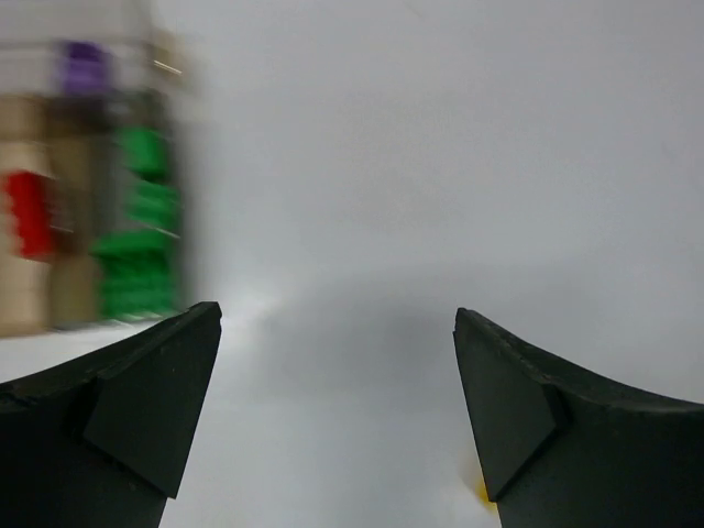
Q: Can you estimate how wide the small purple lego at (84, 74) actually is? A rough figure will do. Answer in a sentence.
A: That'd be about 33 mm.
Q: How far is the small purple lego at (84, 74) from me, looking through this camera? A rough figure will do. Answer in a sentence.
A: Its depth is about 344 mm.
